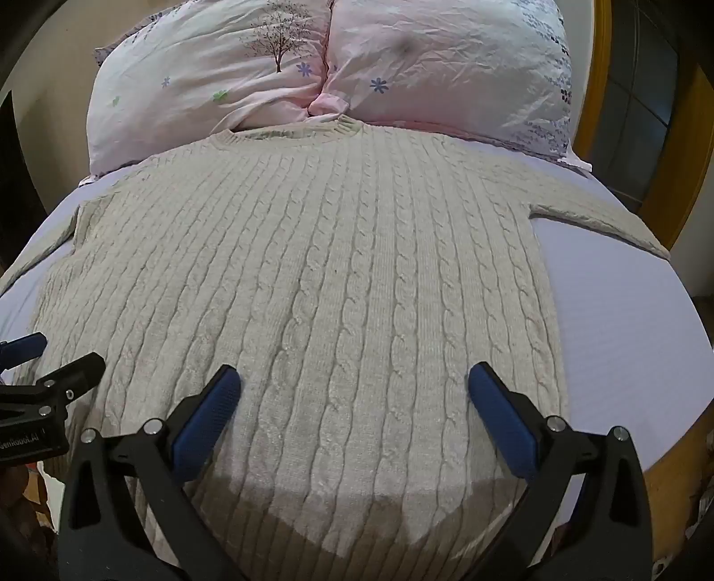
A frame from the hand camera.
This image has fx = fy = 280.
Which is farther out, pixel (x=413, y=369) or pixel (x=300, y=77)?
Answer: pixel (x=300, y=77)
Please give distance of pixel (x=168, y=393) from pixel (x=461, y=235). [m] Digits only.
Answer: 0.193
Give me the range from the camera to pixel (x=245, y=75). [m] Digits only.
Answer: 0.283
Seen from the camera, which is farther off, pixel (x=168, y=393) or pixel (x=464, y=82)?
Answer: pixel (x=464, y=82)
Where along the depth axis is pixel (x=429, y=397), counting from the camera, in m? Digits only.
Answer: 0.107
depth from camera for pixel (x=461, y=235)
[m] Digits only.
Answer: 0.173
